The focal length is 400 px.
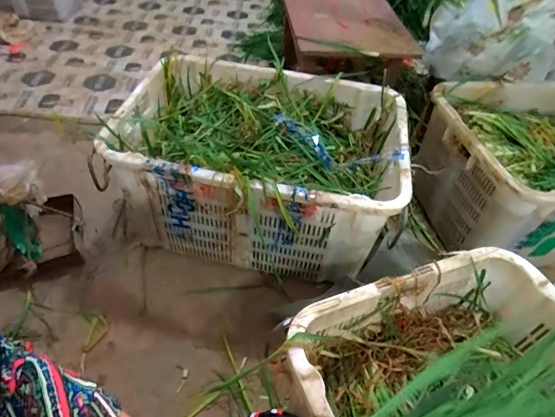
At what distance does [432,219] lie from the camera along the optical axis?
1.292 meters

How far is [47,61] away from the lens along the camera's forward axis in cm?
205.4

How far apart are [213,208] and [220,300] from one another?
0.891 ft

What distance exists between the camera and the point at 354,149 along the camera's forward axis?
113.4cm

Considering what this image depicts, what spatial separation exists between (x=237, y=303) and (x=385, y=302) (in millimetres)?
470

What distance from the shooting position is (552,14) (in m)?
1.252

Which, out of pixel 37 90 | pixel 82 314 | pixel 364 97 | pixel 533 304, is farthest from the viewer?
pixel 37 90

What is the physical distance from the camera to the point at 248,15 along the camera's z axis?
2.674 m

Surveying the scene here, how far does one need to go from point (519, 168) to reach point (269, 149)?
62.4 cm

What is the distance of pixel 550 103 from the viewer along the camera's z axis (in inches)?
52.59

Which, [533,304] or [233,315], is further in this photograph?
[233,315]

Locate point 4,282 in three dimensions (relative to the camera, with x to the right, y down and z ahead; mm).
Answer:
(-713, 193, 1036)

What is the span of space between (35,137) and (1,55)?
775 mm

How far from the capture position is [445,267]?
71.2cm

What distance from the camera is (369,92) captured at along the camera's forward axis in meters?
1.156

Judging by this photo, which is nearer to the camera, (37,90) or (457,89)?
(457,89)

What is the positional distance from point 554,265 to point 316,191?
860 mm

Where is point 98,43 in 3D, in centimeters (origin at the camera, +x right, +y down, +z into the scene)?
(-105.5, -97.4, 235.7)

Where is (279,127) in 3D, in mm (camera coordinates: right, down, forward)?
(6, -211, 1055)

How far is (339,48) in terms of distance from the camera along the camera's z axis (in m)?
1.277

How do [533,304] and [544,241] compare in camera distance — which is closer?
[533,304]

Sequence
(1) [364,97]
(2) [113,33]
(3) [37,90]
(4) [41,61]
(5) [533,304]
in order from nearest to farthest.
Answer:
(5) [533,304]
(1) [364,97]
(3) [37,90]
(4) [41,61]
(2) [113,33]

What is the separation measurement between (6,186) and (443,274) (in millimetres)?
982
